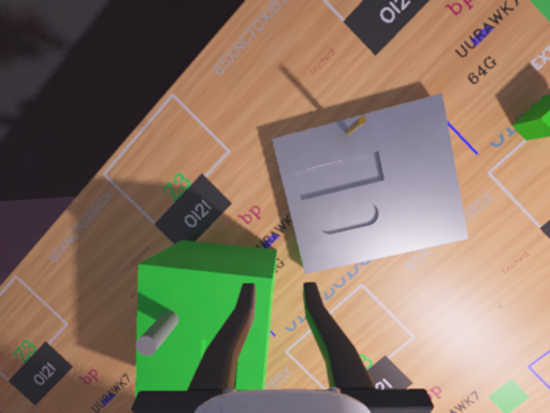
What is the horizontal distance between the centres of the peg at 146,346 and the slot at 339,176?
~19.5 cm
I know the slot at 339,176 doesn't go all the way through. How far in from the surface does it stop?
~0.5 cm
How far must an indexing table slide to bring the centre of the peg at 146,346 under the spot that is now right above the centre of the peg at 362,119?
~23.1 cm
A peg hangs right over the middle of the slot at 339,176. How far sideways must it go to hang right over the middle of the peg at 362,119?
~4.5 cm
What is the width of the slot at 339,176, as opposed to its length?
~3.0 cm
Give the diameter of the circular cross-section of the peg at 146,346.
~1.5 cm
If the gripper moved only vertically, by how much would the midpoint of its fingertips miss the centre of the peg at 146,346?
~10.8 cm
